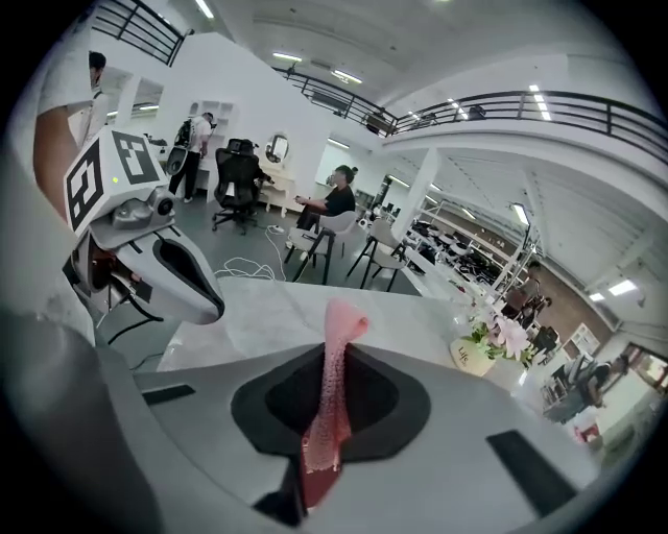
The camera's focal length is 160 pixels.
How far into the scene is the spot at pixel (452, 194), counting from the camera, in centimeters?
216.9 cm
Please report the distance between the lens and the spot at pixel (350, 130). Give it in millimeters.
3577 mm
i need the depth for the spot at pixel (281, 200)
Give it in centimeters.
304.0 cm
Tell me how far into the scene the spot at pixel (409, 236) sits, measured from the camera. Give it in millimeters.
3634 mm
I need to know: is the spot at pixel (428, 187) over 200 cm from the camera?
Yes
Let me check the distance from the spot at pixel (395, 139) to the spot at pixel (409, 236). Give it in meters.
2.644 m
